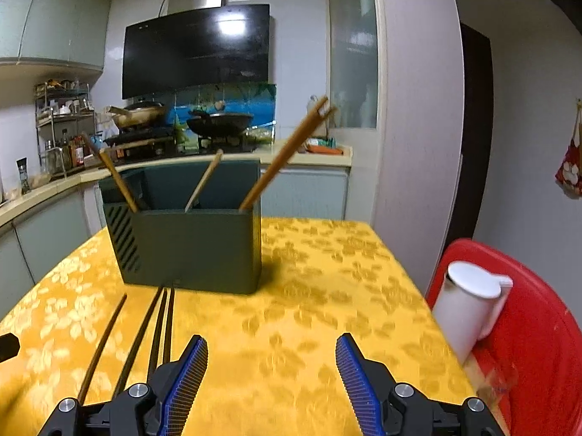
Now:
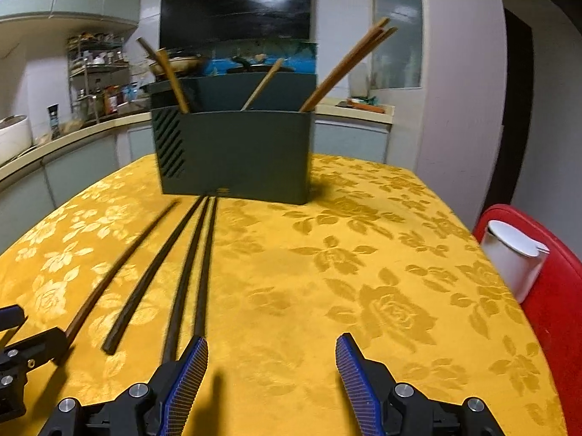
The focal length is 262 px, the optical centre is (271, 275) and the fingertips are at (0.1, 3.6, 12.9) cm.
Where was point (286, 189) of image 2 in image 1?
[235, 281]
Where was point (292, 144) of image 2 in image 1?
[234, 242]
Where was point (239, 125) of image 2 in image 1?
[184, 225]
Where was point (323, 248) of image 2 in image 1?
[268, 350]
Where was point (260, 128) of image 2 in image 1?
[203, 227]
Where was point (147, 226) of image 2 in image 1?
[113, 327]
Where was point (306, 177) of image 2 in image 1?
[254, 265]
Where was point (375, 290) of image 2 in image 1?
[313, 392]
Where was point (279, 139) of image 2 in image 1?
[222, 240]
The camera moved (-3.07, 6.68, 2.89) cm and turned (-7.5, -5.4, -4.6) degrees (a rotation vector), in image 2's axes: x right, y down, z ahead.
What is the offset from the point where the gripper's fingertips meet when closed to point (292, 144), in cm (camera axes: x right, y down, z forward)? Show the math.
Same point in image 1: (234, 242)
Lens distortion: too large to triangulate
Estimated depth ≈ 26.1 cm
Right of the camera ≈ 2.2 cm
Down from the camera ≈ -14.5 cm
Offset = (right, down, depth) - fingertips = (2.2, -14.5, 26.1) - (0.1, 3.6, 12.9) = (2.1, -18.1, 13.2) cm
If I closed now, would that point be between the fingertips? no
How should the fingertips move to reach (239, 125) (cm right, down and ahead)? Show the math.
Same point in image 1: (184, 225)
Lens distortion: too large to triangulate
Estimated depth ≈ 25.8 cm
Right of the camera ≈ -3.6 cm
Down from the camera ≈ -16.9 cm
Offset = (right, down, depth) - fingertips = (-3.6, -16.9, 25.8) - (0.1, 3.6, 12.9) = (-3.7, -20.5, 12.9) cm
If I closed now, would that point be between the fingertips? no
